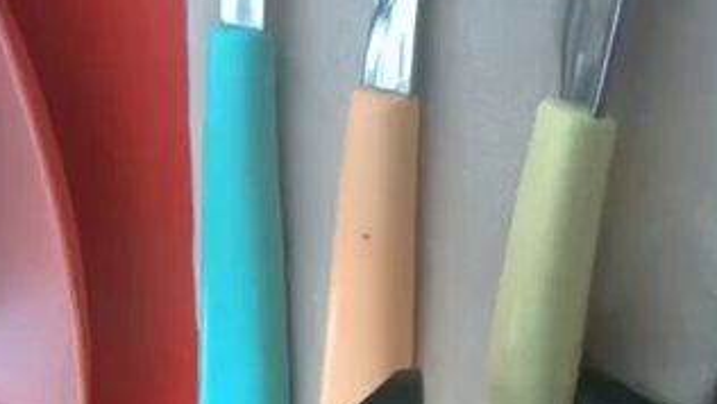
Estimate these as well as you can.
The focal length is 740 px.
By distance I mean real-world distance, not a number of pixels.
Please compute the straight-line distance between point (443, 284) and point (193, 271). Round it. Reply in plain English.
The distance is about 0.08 meters.
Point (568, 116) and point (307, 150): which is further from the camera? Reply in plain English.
Point (307, 150) lies farther out.
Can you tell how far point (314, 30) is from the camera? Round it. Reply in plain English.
0.13 meters.
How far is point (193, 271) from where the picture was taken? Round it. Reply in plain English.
Approximately 0.18 meters.
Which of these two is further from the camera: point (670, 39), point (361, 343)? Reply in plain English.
Point (361, 343) lies farther out.
